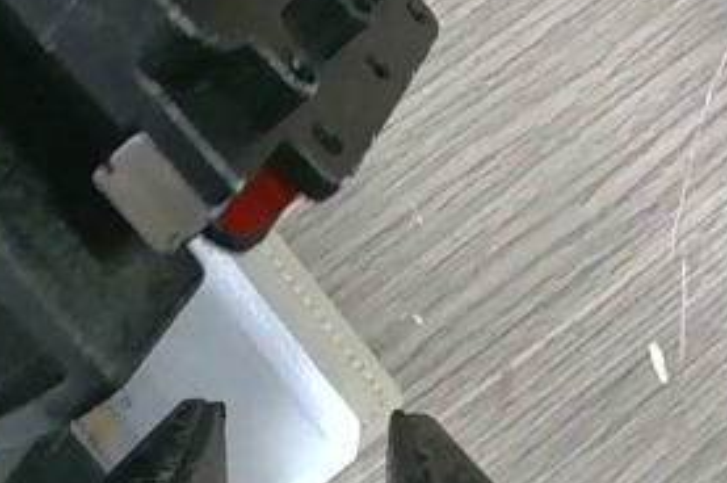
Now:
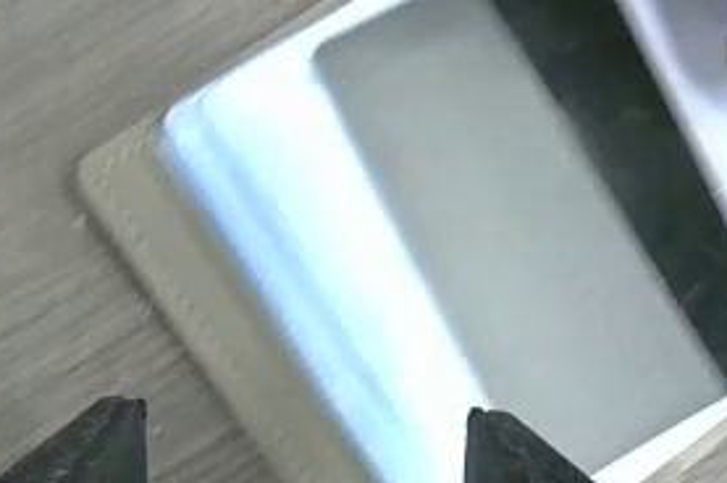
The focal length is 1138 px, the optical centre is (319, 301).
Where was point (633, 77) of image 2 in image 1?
out of view
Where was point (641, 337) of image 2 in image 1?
out of view
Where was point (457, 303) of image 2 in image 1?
out of view
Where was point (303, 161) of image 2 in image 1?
out of view
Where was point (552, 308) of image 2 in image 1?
out of view
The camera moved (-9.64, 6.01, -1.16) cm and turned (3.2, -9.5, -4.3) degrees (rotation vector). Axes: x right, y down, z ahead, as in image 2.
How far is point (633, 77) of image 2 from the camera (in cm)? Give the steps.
Match in image 1: out of view, so can't triangulate
Depth by eye ≈ 19.5 cm
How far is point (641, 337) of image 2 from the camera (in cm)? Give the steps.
Match in image 1: out of view, so can't triangulate
Depth by eye ≈ 19.4 cm
